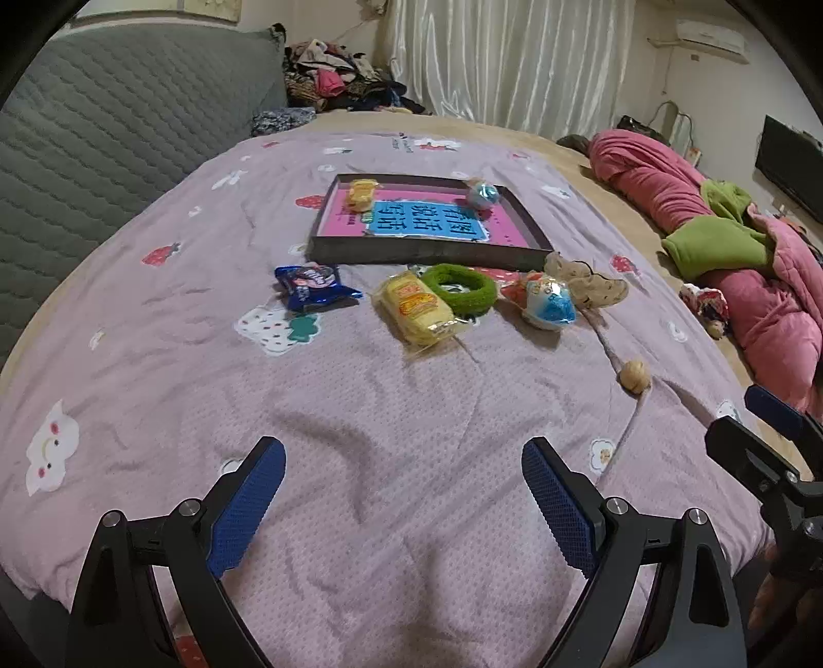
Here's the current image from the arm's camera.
the yellow snack pack at pixel (424, 318) physical width = 43 millimetres
estimated depth of the yellow snack pack at pixel (424, 318) = 260 millimetres
camera-to-blue cookie packet at pixel (312, 286) distance = 280 millimetres
